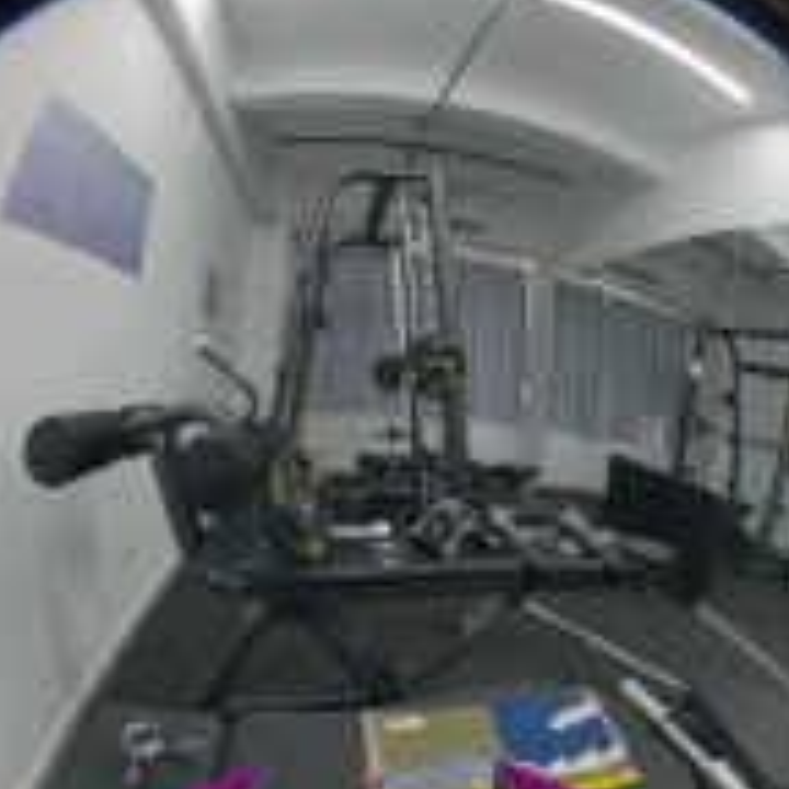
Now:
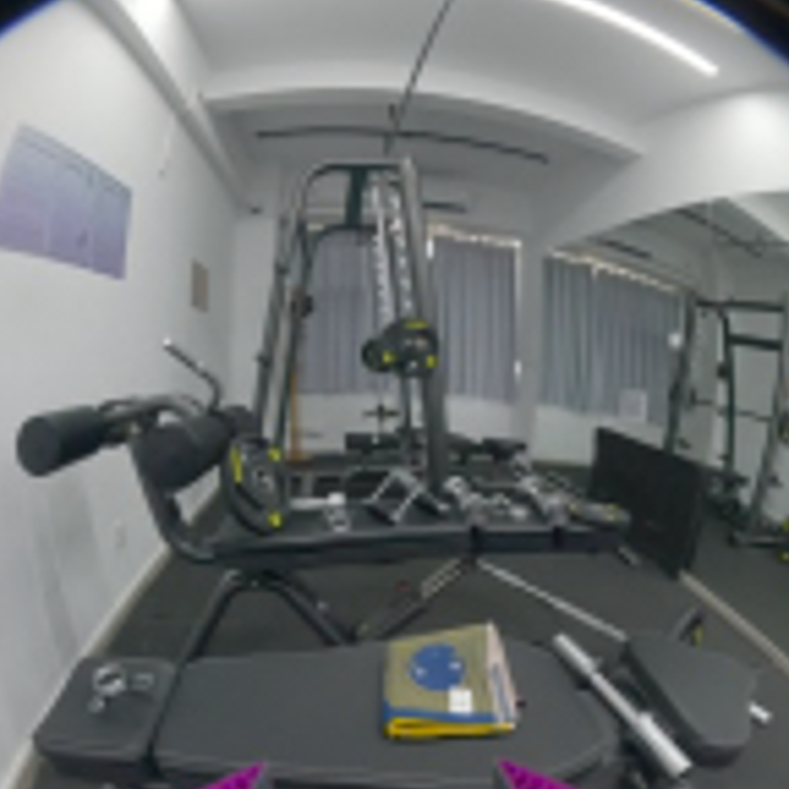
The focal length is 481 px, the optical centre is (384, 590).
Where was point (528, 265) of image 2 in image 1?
[540, 287]
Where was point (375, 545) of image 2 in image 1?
[425, 579]
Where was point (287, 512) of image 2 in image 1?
[328, 540]
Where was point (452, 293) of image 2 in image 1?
[463, 313]
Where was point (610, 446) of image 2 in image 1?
[623, 474]
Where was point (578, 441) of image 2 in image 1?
[586, 467]
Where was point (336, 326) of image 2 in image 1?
[346, 342]
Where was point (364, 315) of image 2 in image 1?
[375, 332]
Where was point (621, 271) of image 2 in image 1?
[633, 296]
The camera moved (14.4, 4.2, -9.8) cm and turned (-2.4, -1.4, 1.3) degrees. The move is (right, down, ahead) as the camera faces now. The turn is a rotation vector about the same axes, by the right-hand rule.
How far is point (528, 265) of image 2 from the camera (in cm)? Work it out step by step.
In image 1: (540, 287)
Lens distortion: too large to triangulate
Estimated depth ~ 396.1 cm
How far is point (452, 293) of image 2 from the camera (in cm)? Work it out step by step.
In image 1: (463, 313)
Lens distortion: too large to triangulate
Estimated depth ~ 426.1 cm
